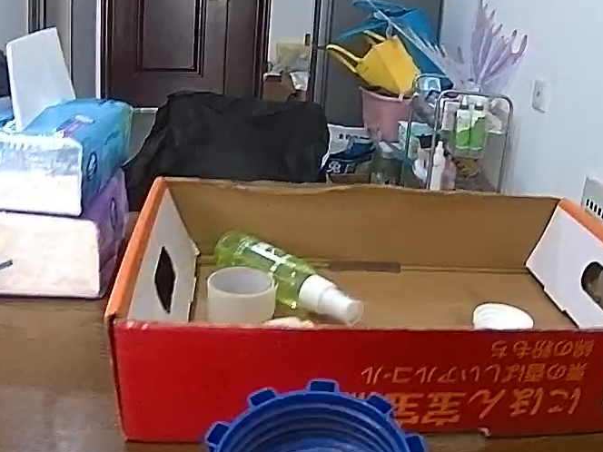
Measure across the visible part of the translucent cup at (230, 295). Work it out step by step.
Actual span: about 4.6 cm
Opposite edges: (205, 294), (275, 297)
Span in pixels = sqrt((275 - 205)^2 + (297 - 294)^2) = 70 px
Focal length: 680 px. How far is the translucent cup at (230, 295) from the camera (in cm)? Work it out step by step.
Depth = focal length * actual span / span in pixels = 680 * 4.6 / 70 = 44.7 cm
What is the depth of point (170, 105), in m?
1.75
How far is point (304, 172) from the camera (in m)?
1.67
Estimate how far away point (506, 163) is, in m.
2.10
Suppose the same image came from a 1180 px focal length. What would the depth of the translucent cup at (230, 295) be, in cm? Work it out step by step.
Depth = focal length * actual span / span in pixels = 1180 * 4.6 / 70 = 77.5 cm
